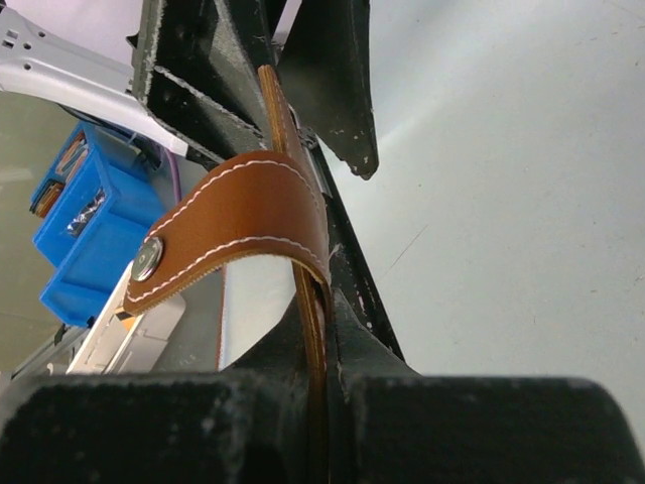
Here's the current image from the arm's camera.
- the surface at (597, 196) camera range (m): 0.333
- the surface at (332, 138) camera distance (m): 0.212
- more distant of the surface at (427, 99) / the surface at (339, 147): surface at (427, 99)
